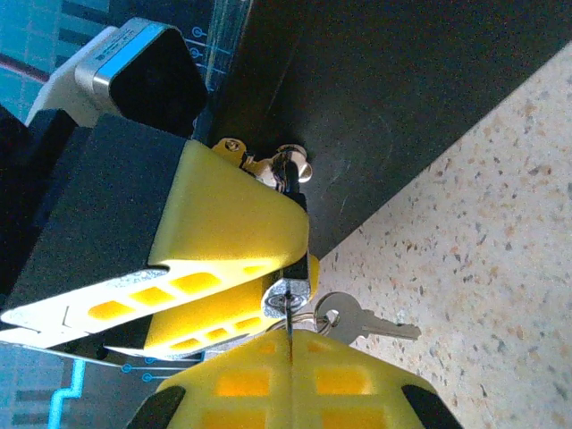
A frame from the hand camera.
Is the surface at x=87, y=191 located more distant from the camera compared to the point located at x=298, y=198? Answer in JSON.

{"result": false}

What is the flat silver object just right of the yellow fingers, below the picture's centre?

a key

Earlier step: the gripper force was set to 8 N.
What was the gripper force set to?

8 N

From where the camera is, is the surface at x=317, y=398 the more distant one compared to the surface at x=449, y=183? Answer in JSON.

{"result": false}

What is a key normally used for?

It is used to open or close a lock.

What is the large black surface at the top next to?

It is next to the speckled pale surface.

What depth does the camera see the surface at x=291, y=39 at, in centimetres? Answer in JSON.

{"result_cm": 8.9}

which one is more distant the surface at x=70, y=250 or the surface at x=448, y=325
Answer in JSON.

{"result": "surface at x=448, y=325"}

